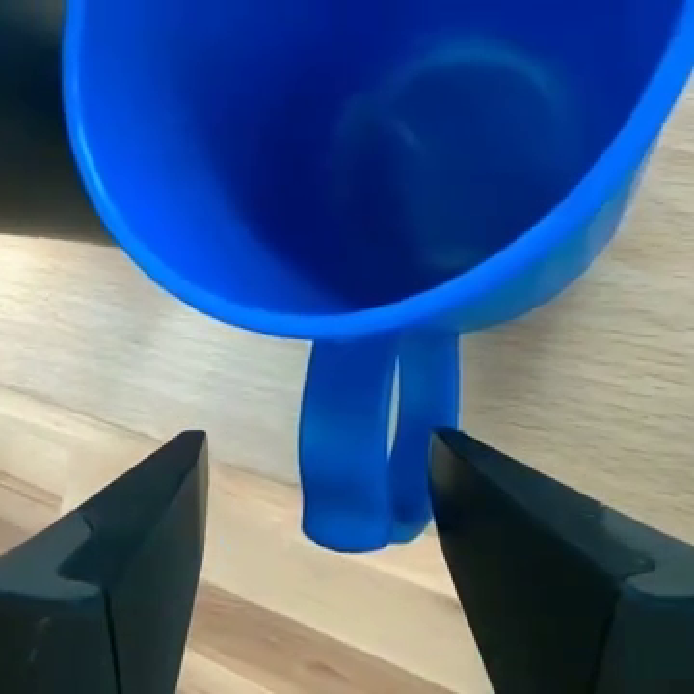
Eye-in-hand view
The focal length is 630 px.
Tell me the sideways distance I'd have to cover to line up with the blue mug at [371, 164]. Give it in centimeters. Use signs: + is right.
+1.5
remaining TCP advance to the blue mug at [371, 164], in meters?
0.061
